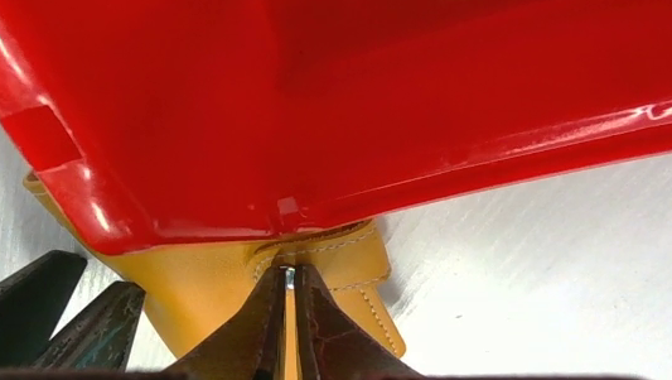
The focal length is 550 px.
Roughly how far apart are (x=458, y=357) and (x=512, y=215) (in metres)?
0.064

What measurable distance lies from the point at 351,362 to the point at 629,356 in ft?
0.473

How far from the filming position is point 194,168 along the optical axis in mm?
83

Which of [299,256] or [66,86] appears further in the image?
[299,256]

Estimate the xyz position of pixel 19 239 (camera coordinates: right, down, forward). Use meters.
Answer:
(-0.103, 0.016, 0.168)

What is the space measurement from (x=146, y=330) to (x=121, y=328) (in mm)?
39

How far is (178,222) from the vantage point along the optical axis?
7.6 cm

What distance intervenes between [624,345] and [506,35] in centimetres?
12.2

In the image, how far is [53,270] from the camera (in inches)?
6.40

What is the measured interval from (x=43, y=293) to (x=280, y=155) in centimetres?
10.2

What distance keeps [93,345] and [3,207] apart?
56 millimetres

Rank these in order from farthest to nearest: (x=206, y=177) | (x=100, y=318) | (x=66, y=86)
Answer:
(x=100, y=318) > (x=206, y=177) > (x=66, y=86)

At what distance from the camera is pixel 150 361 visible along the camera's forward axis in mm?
203

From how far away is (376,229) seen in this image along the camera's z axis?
0.148m

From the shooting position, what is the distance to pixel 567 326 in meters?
0.179

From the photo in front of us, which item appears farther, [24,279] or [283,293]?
[24,279]

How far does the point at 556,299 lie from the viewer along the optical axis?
17.2 cm

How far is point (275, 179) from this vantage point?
106 millimetres

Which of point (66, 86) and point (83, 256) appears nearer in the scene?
point (66, 86)

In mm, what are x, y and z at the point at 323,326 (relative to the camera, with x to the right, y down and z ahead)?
(-2, 24, 96)

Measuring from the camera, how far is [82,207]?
6.4cm

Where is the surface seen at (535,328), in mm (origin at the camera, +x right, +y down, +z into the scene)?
(64, 45, 180)

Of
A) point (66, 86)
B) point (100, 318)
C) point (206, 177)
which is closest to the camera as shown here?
point (66, 86)
